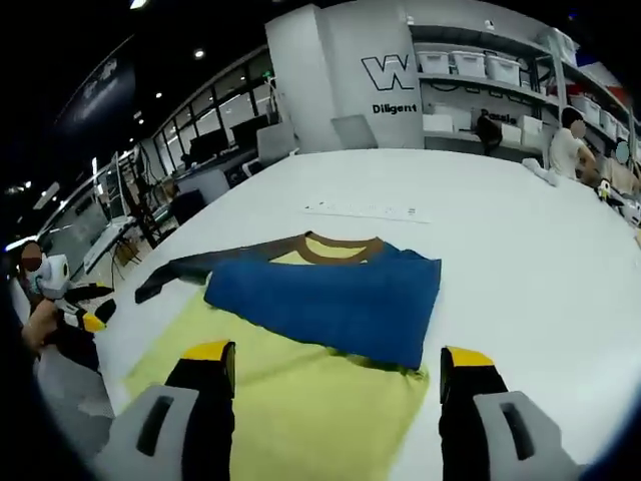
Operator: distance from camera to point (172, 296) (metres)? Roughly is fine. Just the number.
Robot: 0.31
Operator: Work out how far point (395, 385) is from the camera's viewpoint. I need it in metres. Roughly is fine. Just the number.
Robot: 0.15
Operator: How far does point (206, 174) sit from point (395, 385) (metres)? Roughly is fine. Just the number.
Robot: 2.42
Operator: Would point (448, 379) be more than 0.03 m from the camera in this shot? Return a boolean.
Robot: true
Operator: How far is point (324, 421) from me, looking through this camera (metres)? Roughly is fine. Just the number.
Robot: 0.14
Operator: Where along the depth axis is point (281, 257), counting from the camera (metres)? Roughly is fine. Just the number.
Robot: 0.34
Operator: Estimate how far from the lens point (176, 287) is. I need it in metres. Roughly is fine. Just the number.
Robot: 0.33
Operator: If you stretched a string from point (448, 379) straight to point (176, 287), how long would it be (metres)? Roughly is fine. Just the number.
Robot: 0.44
